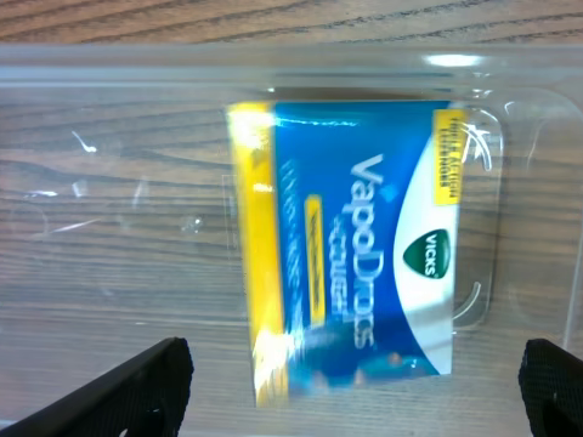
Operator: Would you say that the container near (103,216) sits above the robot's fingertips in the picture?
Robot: Yes.
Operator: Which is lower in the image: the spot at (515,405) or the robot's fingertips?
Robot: In the image, the spot at (515,405) appears lower than the robot's fingertips.
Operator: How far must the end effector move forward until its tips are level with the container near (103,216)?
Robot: The container near (103,216): 10.7 cm.
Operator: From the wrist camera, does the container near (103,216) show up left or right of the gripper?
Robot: Left, that's it.
